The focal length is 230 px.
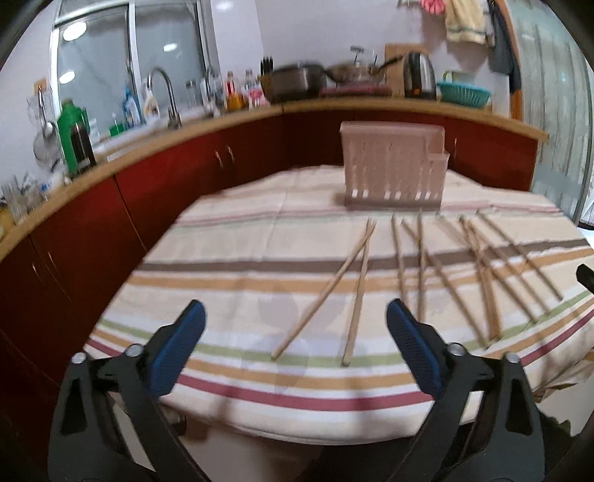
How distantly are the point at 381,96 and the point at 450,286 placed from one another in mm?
967

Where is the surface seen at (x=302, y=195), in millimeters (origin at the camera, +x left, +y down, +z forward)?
(-11, -93, 474)

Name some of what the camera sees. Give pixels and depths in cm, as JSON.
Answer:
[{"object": "sink", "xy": [145, 129], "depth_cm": 93.4}, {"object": "pink utensil holder", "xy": [394, 167], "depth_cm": 33.1}]

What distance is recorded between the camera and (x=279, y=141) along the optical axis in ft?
3.312

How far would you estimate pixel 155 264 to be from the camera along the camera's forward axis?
1.116ft

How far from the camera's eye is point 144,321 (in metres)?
0.237

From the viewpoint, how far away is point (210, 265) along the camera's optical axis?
321 mm

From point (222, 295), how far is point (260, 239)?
0.393 ft

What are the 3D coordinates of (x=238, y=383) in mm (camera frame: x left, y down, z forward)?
(53, 130, 173)

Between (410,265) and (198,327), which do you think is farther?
(410,265)

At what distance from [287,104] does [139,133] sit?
2.629ft

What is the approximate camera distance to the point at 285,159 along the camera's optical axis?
1072mm

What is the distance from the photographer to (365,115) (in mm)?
757

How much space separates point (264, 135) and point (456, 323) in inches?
38.02

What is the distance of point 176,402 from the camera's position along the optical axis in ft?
0.500

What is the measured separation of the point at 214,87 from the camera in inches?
42.72

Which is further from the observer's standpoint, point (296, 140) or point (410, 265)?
point (296, 140)

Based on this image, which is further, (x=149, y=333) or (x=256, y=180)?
(x=256, y=180)
